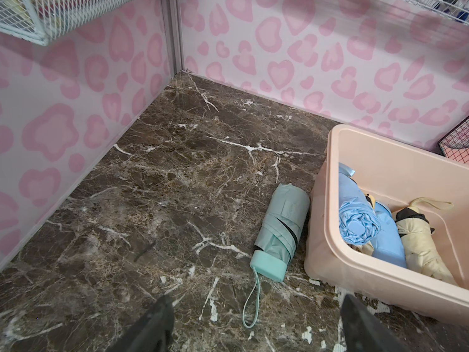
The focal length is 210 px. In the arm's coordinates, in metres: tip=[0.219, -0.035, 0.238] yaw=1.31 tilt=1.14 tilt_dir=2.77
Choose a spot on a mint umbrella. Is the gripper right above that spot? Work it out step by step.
Mint umbrella: pixel (280, 222)
Going straight down, the gripper lands at: (215, 340)
Gap right in the picture ≈ 0.085 m
Gap up in the picture ≈ 0.146 m
Picture right, in the arm's axes = (cos(yaw), sin(yaw)) = (cos(1.31), sin(1.31)) = (0.258, 0.966)
Picture up, in the arm's axes = (-sin(yaw), cos(yaw)) = (-0.966, 0.258)
Move = gap right × picture right + gap up × picture up = 0.085 × (0.258, 0.966) + 0.146 × (-0.966, 0.258) = (-0.119, 0.120) m
Goal = tip + move = (0.219, -0.035) + (-0.119, 0.120) = (0.100, 0.085) m
Distance to move = √((-0.119)² + 0.120²) = 0.169 m
Lined up (within 0.02 m)? 0.169 ≥ 0.02, so no
